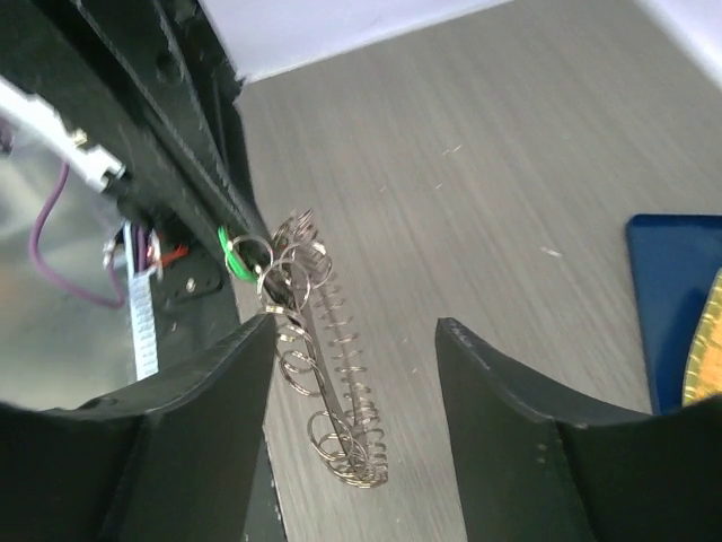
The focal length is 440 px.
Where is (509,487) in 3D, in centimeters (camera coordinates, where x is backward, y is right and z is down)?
(-7.5, 2.5, 3.7)

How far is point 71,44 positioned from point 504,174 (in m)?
0.520

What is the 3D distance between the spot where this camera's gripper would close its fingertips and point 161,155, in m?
0.090

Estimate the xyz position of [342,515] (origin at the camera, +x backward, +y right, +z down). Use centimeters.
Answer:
(-42.6, -2.0, 23.8)

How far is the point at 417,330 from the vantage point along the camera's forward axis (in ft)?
1.624

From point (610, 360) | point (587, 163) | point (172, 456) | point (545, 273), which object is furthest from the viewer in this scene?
point (587, 163)

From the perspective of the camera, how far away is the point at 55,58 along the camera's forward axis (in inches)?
5.06

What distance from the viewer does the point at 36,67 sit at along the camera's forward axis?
0.421 feet

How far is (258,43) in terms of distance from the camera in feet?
2.328

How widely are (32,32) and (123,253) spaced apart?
507 millimetres

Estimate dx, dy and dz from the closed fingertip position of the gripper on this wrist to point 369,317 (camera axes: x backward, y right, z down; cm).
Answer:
(-35.7, 1.1, 3.6)

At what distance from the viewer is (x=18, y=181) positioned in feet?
2.113

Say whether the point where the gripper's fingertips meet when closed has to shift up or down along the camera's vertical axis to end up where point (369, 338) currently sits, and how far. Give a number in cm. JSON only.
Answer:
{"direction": "down", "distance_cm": 5.8}

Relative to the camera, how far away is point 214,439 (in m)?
0.087

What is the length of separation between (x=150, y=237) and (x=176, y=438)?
57.4cm

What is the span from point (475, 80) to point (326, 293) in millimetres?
388

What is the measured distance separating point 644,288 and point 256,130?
54.2cm

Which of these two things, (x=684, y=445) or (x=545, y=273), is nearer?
(x=684, y=445)

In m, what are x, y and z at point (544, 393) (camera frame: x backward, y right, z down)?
(-0.079, 0.032, 0.022)

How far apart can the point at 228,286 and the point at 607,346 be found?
1.429 ft

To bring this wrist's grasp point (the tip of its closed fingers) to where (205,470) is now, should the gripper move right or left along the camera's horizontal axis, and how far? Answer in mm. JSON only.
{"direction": "left", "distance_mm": 27}

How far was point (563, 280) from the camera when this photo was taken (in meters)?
0.503

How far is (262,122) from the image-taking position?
2.125 ft

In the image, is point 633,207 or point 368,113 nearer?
point 633,207

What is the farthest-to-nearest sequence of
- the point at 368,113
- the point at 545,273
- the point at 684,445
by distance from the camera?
the point at 368,113 > the point at 545,273 > the point at 684,445

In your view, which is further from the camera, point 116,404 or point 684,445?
point 116,404

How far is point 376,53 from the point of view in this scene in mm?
684
